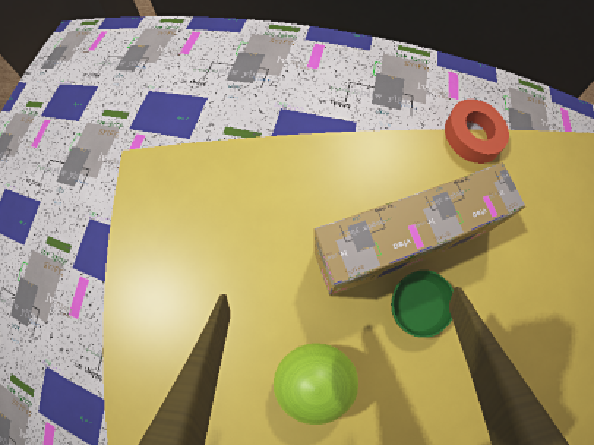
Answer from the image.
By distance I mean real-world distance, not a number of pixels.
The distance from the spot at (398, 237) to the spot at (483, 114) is 179 mm.
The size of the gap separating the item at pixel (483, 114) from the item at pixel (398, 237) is 33 mm.
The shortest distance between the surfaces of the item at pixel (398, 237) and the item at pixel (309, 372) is 37 mm.
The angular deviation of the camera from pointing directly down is 18°.
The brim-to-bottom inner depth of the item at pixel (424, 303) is 12 mm.
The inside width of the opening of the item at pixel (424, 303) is 48 mm.
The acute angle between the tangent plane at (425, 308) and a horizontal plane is 0°.
